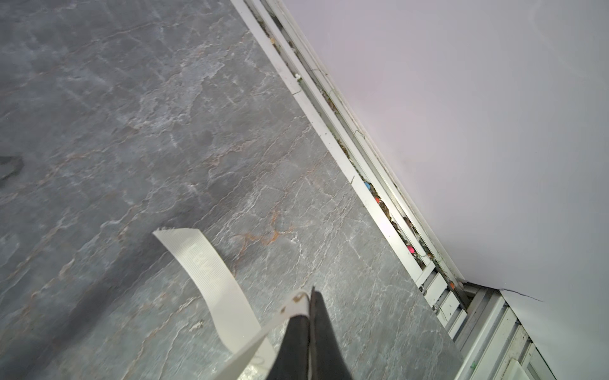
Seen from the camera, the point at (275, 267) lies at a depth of 197 mm.
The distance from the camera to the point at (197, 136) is 192 mm.
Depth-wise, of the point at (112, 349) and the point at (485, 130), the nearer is the point at (112, 349).
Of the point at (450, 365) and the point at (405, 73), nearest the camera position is the point at (405, 73).
